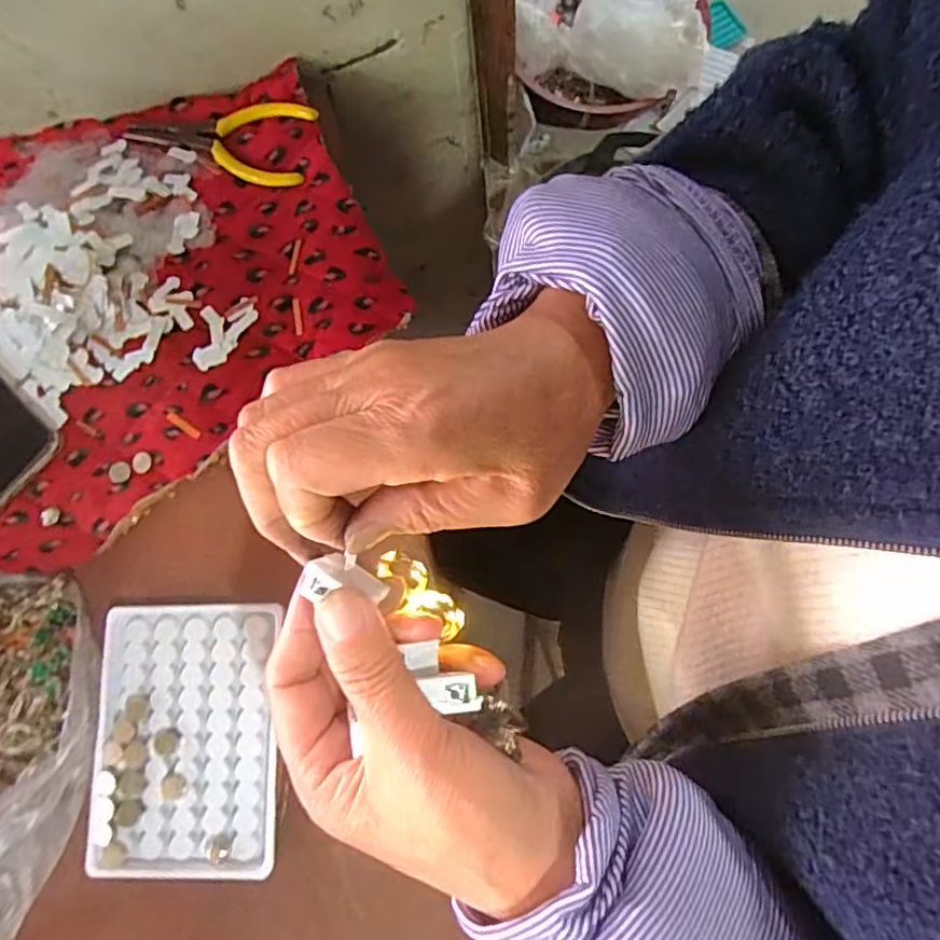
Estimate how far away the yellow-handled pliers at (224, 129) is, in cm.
40.1
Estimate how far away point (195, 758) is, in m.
0.32
